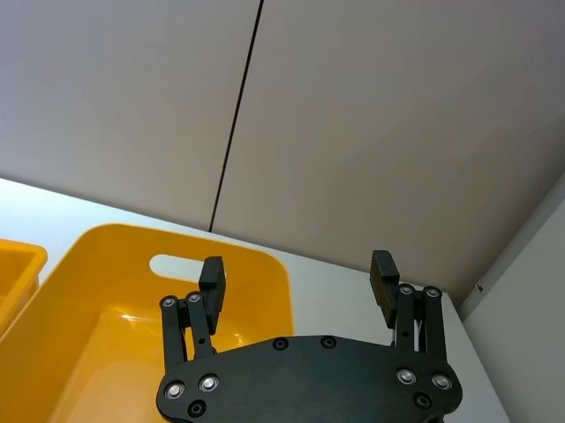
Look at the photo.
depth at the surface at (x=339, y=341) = 12.1 centimetres
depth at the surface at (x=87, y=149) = 49.9 centimetres
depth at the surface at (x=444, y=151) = 47.8 centimetres
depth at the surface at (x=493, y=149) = 47.2 centimetres
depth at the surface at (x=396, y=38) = 39.1 centimetres
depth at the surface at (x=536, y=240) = 52.7 centimetres
